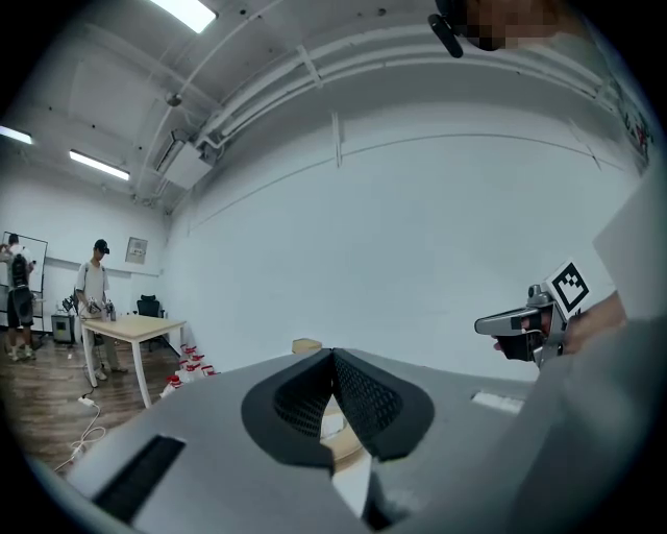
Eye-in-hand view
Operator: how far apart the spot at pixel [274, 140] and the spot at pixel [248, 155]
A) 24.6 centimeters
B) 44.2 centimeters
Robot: B)
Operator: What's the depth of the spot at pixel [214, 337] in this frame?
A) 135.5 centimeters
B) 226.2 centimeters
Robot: A)
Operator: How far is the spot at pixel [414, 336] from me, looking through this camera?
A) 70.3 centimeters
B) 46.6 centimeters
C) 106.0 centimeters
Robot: A)
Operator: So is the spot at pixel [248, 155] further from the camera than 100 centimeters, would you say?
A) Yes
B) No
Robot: A)
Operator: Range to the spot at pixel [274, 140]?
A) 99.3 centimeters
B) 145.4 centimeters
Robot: B)
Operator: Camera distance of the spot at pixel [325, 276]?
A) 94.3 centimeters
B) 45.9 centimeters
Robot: A)
